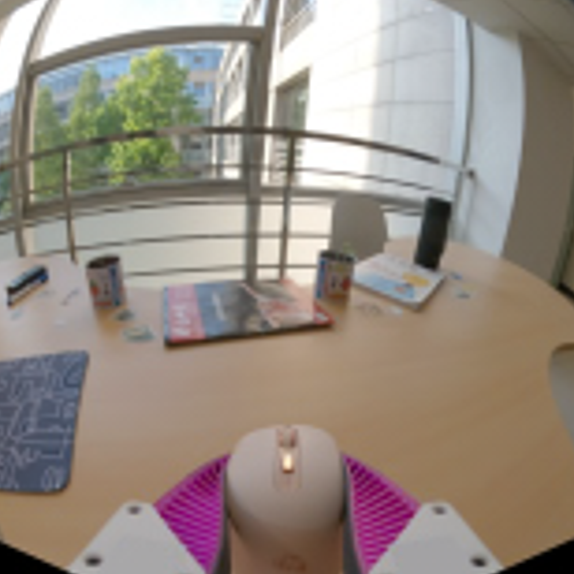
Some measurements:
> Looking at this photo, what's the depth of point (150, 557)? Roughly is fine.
6 cm
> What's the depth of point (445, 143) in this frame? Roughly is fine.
224 cm
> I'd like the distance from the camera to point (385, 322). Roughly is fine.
58 cm
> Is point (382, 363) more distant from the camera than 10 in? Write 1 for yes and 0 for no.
1
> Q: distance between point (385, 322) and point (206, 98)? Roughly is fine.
168 cm
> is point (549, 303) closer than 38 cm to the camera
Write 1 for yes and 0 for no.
0
